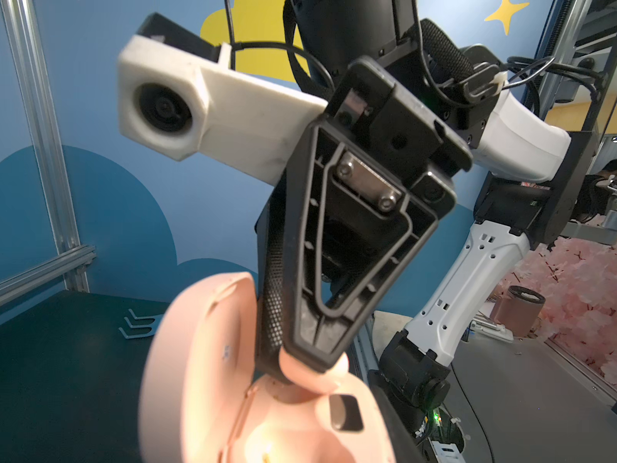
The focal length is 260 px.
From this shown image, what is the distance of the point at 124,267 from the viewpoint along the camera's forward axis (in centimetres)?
65.2

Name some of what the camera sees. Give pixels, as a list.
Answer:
- pale pink earbud (314, 374)
- case (198, 381)

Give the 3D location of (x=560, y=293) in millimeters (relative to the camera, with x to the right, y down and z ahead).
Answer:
(709, 166, 738)

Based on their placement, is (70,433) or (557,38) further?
(557,38)

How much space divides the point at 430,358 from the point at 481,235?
0.585ft

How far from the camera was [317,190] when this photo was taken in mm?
101

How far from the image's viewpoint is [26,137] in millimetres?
529

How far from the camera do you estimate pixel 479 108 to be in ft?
0.663

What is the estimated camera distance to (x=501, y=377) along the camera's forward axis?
55.8 cm

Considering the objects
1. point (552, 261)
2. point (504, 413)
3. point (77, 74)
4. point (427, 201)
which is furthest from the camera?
point (552, 261)

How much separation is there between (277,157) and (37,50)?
691mm

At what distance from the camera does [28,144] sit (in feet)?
1.749

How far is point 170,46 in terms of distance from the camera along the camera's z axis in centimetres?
10.1

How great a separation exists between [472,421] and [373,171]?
21.53 inches

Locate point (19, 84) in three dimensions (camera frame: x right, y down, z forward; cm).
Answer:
(-55.4, -26.2, 51.3)

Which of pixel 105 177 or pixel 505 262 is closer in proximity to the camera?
pixel 505 262

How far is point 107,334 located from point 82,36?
1.766ft

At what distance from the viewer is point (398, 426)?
0.220ft
